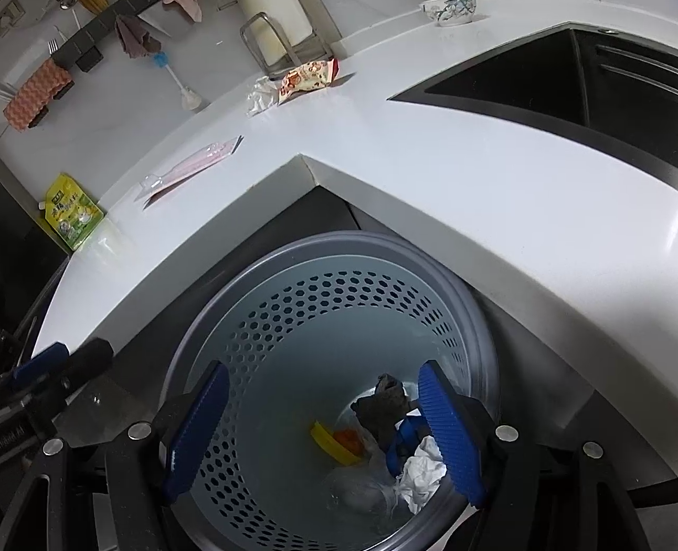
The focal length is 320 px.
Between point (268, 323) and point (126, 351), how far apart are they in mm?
154

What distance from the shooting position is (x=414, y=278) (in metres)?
0.23

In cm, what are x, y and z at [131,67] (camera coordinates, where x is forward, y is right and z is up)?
(52.6, -47.6, 50.2)

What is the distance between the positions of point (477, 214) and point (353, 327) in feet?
0.77

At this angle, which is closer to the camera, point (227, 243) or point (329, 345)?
point (227, 243)

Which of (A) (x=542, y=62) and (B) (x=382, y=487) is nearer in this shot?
(A) (x=542, y=62)

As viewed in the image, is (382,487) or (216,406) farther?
(382,487)

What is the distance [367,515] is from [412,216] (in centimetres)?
35.4

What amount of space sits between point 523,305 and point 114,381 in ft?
1.22

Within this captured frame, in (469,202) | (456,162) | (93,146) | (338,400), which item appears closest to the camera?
(469,202)

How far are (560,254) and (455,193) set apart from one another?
0.198 ft

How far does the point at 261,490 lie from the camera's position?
261mm

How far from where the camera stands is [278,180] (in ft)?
0.86

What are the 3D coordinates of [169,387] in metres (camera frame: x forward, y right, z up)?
(0.246, -0.150, -0.098)

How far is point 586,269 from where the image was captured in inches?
3.53

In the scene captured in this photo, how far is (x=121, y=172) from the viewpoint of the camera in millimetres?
644

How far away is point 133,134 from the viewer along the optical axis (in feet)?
2.02

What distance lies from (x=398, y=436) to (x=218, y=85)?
2.686ft

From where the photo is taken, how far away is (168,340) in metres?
0.29

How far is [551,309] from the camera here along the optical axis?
0.10 meters

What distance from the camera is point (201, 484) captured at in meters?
0.21

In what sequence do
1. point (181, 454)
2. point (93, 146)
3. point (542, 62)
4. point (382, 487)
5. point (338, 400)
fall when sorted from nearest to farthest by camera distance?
1. point (181, 454)
2. point (542, 62)
3. point (382, 487)
4. point (338, 400)
5. point (93, 146)

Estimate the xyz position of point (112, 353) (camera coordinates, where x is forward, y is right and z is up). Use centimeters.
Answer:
(14.5, -12.8, -4.3)
